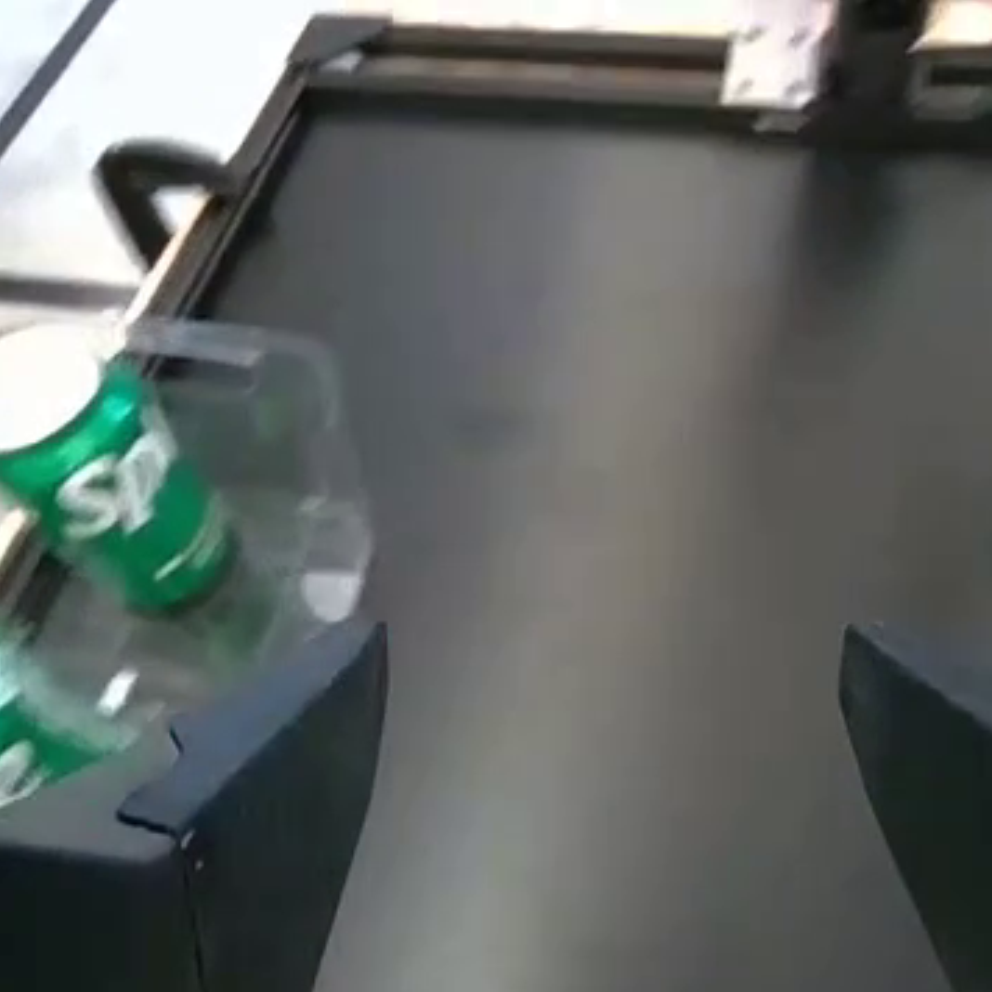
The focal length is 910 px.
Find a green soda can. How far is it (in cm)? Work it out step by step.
Pixel: (59, 430)
Edge pixels: (39, 522), (155, 402)
Apparent size = √((155 - 39)² + (522 - 402)²) = 167 px
True size ≈ 6.2 cm
Distance from the camera = focal length · true size / apparent size = 910 · 6.2 / 167 = 33.8 cm
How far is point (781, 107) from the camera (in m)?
0.547
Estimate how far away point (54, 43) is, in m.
2.187
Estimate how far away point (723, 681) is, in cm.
38.0
